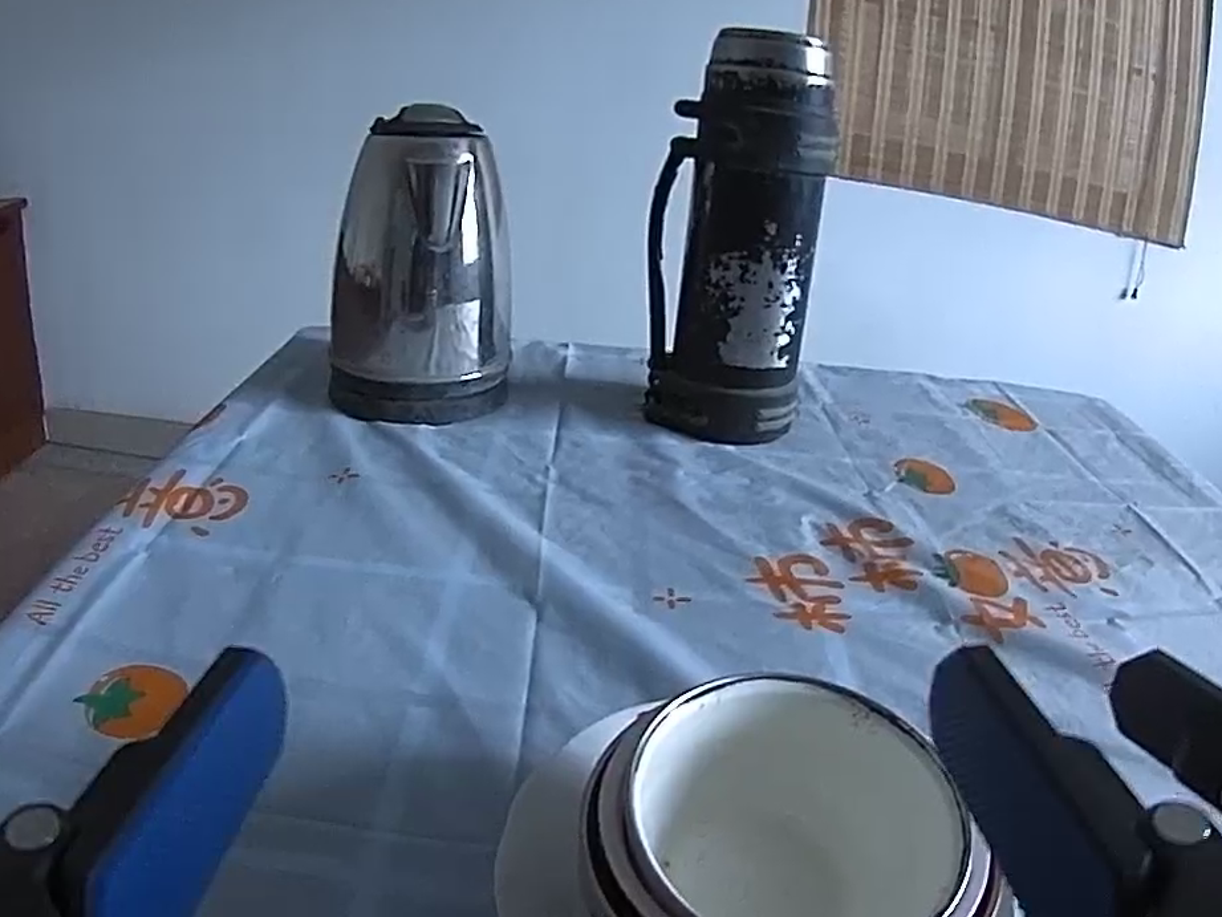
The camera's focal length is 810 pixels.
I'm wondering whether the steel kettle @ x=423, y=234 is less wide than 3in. no
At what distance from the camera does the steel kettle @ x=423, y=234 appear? About 60cm.
